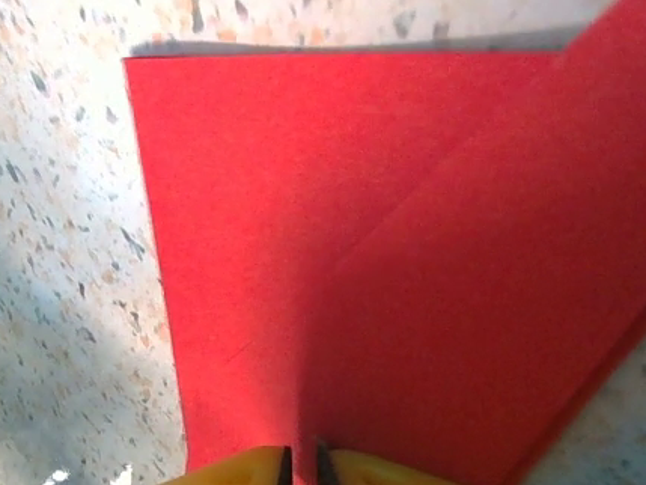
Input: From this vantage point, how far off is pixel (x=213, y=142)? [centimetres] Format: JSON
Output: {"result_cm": 8.2}
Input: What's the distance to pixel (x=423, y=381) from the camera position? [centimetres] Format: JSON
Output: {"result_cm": 7.3}
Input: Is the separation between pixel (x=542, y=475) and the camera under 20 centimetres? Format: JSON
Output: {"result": true}
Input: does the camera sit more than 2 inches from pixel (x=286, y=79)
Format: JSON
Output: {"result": true}
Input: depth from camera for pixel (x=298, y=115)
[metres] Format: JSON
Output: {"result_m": 0.072}
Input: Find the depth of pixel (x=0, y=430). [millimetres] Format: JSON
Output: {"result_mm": 190}
